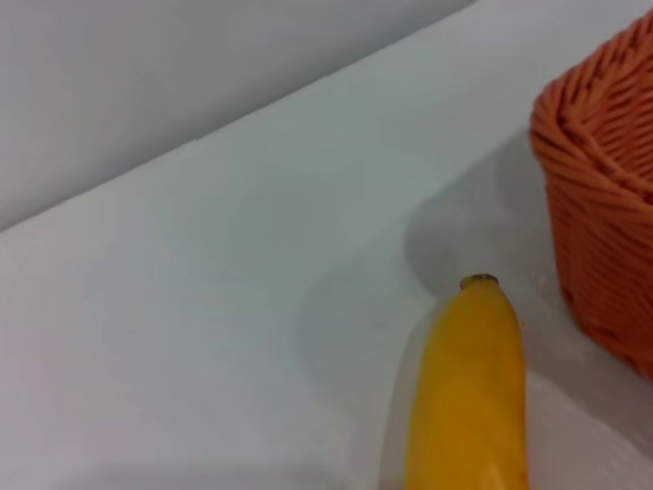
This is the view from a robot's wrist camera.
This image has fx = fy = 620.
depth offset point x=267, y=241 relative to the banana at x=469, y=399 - 0.088 metres
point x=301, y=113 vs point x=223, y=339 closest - Point x=223, y=339
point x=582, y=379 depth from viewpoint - 0.261 metres
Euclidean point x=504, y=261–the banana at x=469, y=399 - 0.103 metres
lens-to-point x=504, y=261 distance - 0.299 metres
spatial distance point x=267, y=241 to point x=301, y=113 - 0.095 metres
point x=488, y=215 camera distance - 0.317 metres
